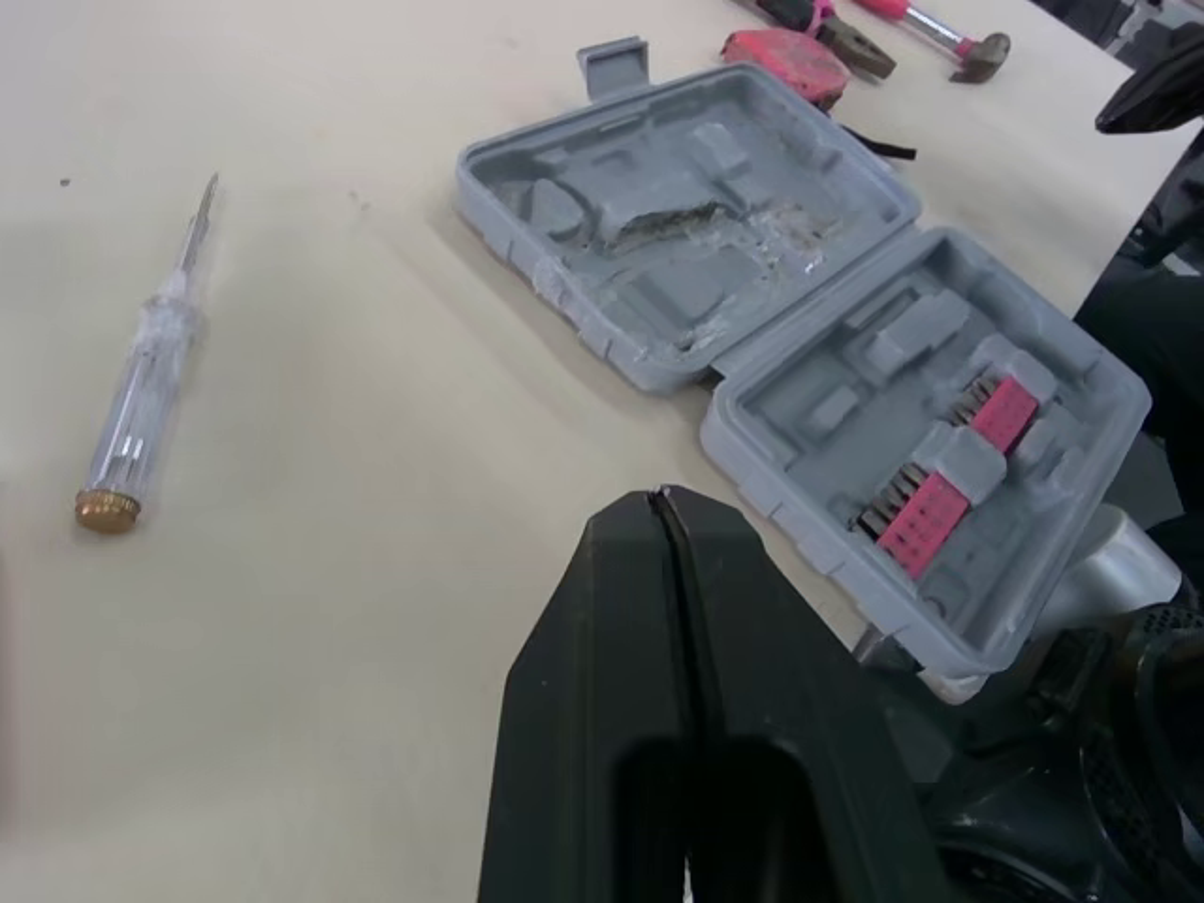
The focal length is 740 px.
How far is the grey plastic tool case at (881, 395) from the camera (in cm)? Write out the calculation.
True size ≈ 24.5 cm
Opposite edges: (554, 119), (1067, 552)
Size in pixels = √((1067 − 554)² + (552 − 119)²) = 671 px
Distance = focal length × true size / size in pixels = 740 × 24.5 / 671 = 27.0 cm
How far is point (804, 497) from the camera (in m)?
0.223
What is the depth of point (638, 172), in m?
0.303
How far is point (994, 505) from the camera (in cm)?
27.1
